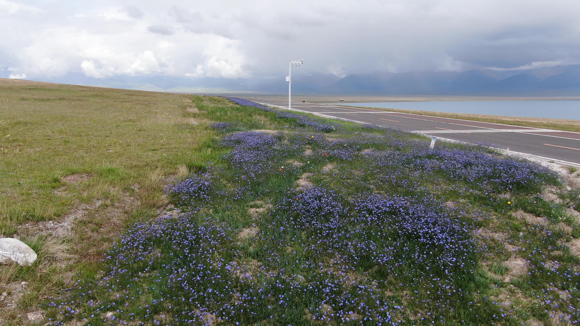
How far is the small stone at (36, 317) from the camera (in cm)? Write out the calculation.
Edges: (27, 317), (44, 316)
Real span: about 20.3 cm
Apparent span = sqrt((44 - 27)^2 + (317 - 316)^2) = 17 px
Focal length: about 290 px
Depth = focal length * real span / apparent span = 290 * 20.3 / 17 = 346.3 cm
